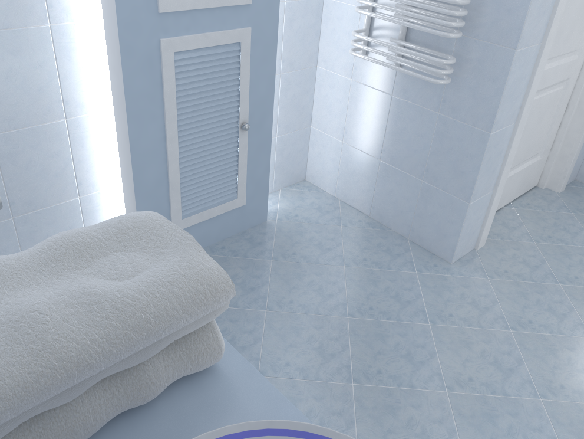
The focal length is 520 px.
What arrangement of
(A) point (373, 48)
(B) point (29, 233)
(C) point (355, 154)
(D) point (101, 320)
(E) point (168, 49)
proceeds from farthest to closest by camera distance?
(C) point (355, 154) → (A) point (373, 48) → (B) point (29, 233) → (E) point (168, 49) → (D) point (101, 320)

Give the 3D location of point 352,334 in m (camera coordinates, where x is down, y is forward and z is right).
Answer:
(0.45, 2.04, 0.23)

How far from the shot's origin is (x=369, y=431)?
5.52 ft

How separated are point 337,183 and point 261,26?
104cm

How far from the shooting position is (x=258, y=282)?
2.26 metres

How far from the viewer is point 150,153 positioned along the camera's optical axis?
1995mm

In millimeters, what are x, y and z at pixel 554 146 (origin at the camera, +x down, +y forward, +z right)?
(-426, 3055, 1535)

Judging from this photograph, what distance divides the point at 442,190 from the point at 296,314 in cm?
88

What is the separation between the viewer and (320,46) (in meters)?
2.63

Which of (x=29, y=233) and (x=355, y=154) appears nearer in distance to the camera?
(x=29, y=233)

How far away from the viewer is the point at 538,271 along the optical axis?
2.48 metres

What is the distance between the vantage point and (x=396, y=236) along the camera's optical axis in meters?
2.63

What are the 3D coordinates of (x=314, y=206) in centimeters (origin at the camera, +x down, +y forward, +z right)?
(-7, 281, 12)

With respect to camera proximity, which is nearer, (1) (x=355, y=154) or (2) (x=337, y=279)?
(2) (x=337, y=279)

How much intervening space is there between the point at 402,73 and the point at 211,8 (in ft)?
2.97

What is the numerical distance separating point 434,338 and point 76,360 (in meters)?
1.75

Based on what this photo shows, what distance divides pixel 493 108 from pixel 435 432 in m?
1.23

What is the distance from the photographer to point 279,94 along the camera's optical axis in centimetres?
260

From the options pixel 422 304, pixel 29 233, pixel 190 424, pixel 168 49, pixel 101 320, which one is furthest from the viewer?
pixel 422 304

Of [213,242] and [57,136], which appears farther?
[213,242]

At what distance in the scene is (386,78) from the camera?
2.40m

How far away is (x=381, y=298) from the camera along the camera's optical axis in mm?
2228

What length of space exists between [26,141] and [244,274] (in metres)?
1.00
